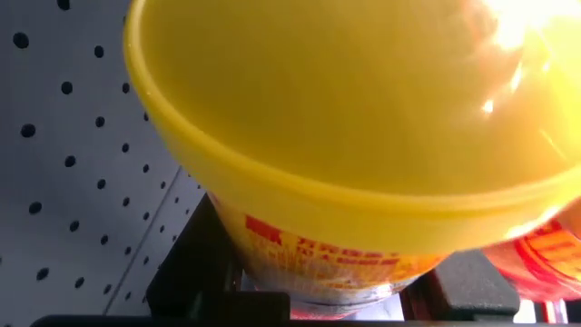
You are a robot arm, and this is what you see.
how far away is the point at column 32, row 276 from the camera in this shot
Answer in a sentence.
The camera sees the point at column 32, row 276 at a depth of 14 cm.
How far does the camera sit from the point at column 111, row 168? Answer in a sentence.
The estimated depth of the point at column 111, row 168 from the camera is 17 cm.
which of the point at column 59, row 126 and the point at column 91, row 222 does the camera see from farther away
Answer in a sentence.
Checking the point at column 59, row 126 against the point at column 91, row 222, the farther from the camera turns out to be the point at column 91, row 222.
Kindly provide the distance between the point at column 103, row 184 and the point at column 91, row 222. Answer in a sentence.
As the crow flies, the point at column 103, row 184 to the point at column 91, row 222 is 2 cm.
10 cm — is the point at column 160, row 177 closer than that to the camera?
nope
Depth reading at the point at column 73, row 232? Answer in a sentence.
From the lens, the point at column 73, row 232 is about 16 cm away.
